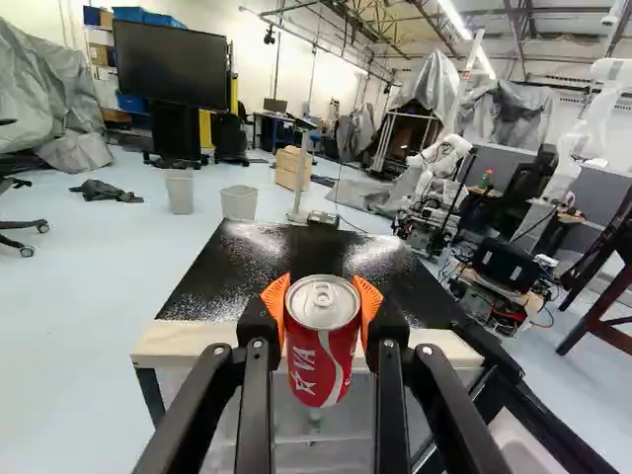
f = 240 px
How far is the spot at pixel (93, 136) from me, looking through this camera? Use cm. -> The depth is 305.6cm.
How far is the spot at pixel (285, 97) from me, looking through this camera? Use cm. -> The depth is 701.2cm.
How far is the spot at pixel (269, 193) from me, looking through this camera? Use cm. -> The depth is 348.5cm.
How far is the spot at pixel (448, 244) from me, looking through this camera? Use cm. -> The depth is 228.8cm.
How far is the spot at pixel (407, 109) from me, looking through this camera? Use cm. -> The depth is 474.9cm.
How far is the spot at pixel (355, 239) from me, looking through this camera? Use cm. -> The depth is 60.4cm.
